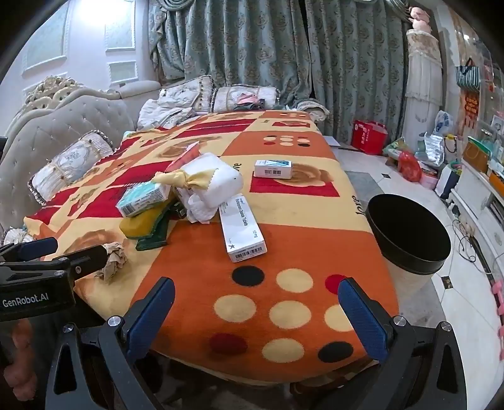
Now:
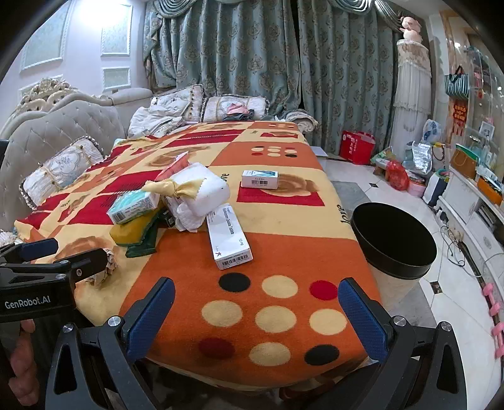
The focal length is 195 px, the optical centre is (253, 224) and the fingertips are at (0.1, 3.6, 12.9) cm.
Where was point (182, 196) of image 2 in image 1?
[194, 187]
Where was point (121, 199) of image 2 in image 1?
[130, 192]
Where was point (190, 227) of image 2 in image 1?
[202, 219]
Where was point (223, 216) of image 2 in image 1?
[236, 207]
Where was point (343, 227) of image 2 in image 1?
[359, 219]
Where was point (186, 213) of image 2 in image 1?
[198, 204]
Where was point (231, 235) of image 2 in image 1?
[244, 226]
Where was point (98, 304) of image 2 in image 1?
[107, 299]
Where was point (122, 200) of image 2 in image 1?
[131, 192]
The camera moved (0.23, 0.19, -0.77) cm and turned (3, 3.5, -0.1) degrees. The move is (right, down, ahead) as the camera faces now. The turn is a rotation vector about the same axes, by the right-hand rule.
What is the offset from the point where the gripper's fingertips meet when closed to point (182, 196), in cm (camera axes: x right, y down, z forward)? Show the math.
In image 1: (194, 187)
Lens distortion: small
Corrected for the turn = (194, 187) rotated by (-3, -3.5, 0.1) degrees = (181, 197)
Disparity in x = 181 − 182 = -1 px, too small to triangulate
Depth by eye ≈ 24.3 cm
Right of the camera ≈ -9.3 cm
Down from the camera ≈ -3.7 cm
From the fingertips = (right, down, depth) − fingertips = (-9.3, -3.7, 24.3) − (0.1, 3.6, 12.9) = (-9.4, -7.3, 11.4) cm
Would closing now pinch that exact spot? no
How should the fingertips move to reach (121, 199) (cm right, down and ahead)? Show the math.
In image 1: (130, 192)
Lens distortion: too large to triangulate
Depth by eye ≈ 23.8 cm
Right of the camera ≈ -19.5 cm
Down from the camera ≈ -3.6 cm
From the fingertips = (right, down, depth) − fingertips = (-19.5, -3.6, 23.8) − (0.1, 3.6, 12.9) = (-19.6, -7.2, 10.9) cm
Would closing now pinch that exact spot? no
